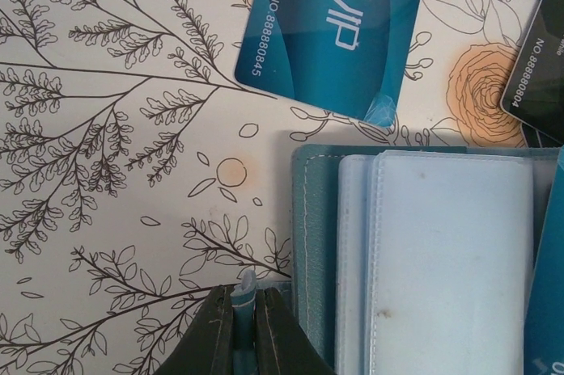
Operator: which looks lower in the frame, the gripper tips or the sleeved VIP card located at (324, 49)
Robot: The gripper tips.
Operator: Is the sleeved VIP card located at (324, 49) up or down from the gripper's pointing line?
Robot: Up.
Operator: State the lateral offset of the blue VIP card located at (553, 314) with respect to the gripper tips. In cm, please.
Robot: Right: 9 centimetres.
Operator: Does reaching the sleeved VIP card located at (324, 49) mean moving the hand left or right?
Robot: Right.
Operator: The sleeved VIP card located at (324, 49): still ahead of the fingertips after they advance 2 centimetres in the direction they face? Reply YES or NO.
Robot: YES.
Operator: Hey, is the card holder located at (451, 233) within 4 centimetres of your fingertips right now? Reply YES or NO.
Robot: NO.
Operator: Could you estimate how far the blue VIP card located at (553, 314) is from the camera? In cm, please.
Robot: 11 centimetres.
